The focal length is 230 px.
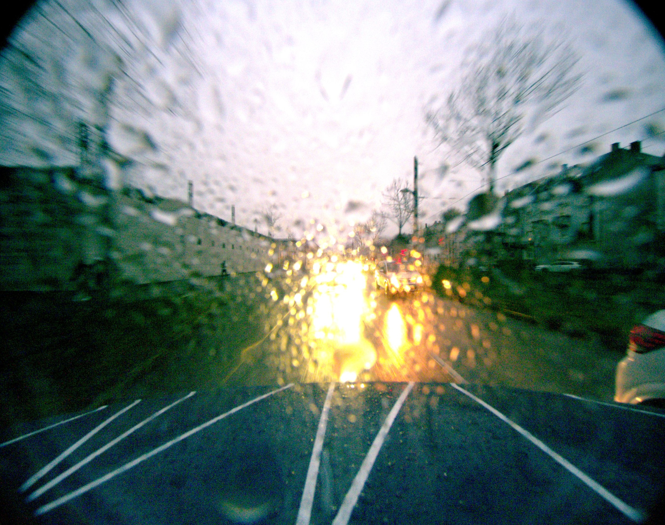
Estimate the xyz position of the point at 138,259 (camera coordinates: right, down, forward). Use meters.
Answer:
(-12.29, -0.39, 14.74)

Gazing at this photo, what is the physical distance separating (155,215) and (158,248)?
91.2 inches

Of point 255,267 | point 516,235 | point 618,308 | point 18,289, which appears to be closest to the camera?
point 618,308

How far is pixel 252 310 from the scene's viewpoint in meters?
8.27

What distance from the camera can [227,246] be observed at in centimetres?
2701

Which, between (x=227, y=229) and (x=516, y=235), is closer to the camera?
(x=227, y=229)

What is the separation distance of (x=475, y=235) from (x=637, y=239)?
3518cm

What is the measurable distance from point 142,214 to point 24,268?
18.8ft

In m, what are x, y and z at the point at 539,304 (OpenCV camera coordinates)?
(6.68, 1.29, 7.57)

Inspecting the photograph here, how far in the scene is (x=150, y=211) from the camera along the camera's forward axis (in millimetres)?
15643

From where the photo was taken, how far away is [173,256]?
17851 mm

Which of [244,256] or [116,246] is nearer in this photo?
[116,246]

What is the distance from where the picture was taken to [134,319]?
6.50m

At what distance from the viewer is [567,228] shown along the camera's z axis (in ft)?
125

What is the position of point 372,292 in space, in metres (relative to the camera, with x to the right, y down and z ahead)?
(2.10, 1.46, 12.60)

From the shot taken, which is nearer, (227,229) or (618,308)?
(618,308)

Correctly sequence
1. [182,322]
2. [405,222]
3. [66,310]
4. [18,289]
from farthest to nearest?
[405,222], [18,289], [66,310], [182,322]

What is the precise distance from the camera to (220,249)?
25.3 m

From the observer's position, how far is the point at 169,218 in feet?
57.3

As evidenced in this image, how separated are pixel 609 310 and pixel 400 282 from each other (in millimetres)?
9265

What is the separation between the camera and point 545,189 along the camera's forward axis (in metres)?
41.6

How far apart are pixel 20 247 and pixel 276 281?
45.9 ft

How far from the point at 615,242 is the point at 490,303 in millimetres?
42692
